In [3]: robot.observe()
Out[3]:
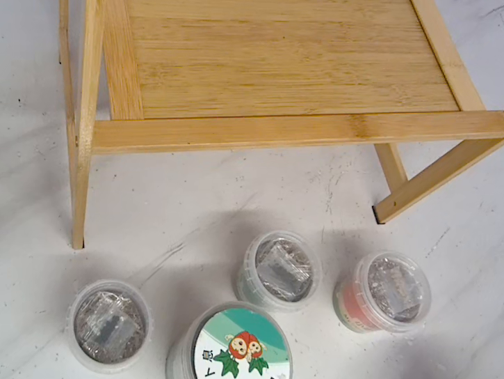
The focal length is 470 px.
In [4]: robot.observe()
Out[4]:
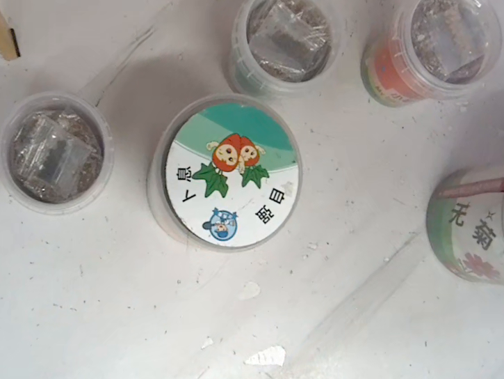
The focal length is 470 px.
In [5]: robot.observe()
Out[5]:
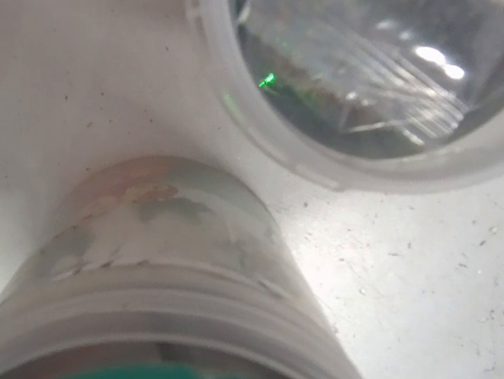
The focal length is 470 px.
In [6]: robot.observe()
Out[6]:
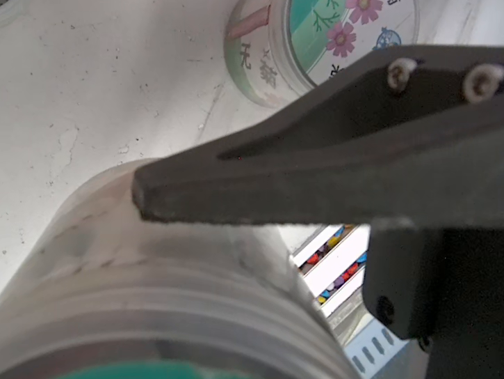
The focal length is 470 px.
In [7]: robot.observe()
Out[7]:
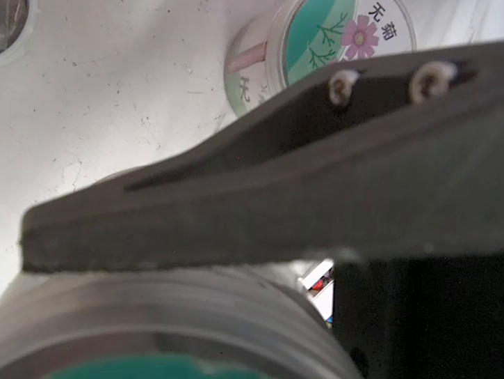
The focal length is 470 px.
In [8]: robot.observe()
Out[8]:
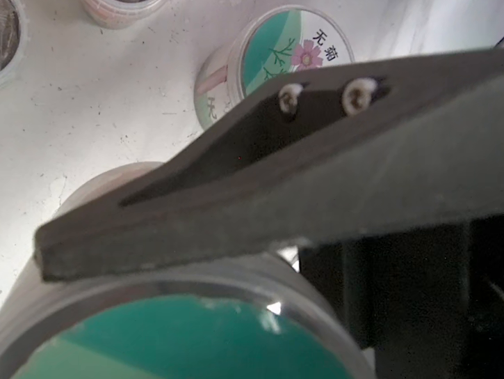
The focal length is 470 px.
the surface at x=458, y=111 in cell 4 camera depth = 41.0 centimeters.
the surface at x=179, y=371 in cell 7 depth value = 6.1 centimeters.
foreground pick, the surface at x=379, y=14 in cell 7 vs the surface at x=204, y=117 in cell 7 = The surface at x=379, y=14 in cell 7.
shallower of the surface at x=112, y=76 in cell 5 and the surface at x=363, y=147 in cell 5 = The surface at x=363, y=147 in cell 5.
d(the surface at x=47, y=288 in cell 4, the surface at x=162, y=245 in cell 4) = 8.7 centimeters.
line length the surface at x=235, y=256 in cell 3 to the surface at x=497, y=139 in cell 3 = 24.2 centimeters.
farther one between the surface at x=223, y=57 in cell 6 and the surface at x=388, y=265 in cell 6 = The surface at x=223, y=57 in cell 6.
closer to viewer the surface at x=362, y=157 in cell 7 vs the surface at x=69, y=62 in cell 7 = The surface at x=362, y=157 in cell 7.
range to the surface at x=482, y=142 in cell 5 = 8.5 centimeters.
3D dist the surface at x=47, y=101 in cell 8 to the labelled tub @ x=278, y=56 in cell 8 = 16.6 centimeters.
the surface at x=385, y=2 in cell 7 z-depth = 27.7 centimeters.
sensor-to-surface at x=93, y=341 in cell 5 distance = 6.0 centimeters.
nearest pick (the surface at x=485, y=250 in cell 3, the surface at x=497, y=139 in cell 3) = The surface at x=497, y=139 in cell 3.
